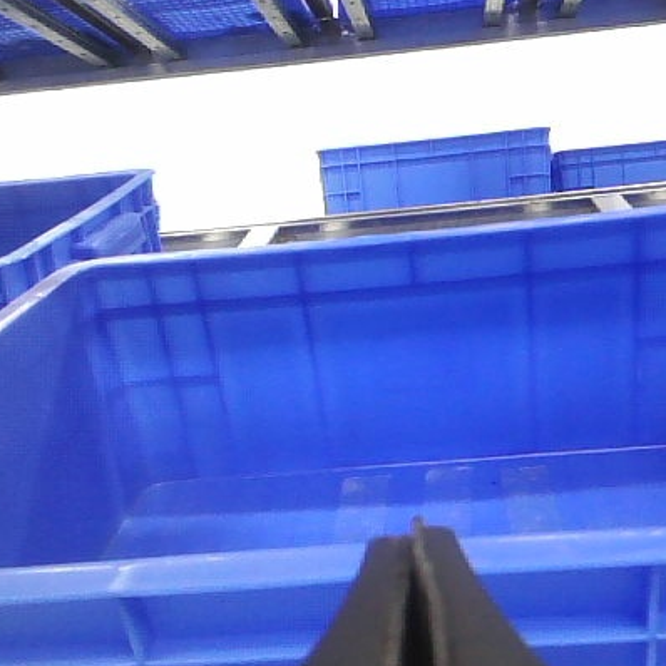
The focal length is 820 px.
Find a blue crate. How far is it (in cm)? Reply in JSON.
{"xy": [504, 163], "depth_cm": 150.0}
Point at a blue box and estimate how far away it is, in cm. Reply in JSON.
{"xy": [663, 414], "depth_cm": 53.4}
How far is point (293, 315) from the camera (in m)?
0.515
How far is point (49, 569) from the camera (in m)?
0.227
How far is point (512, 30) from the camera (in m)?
2.002
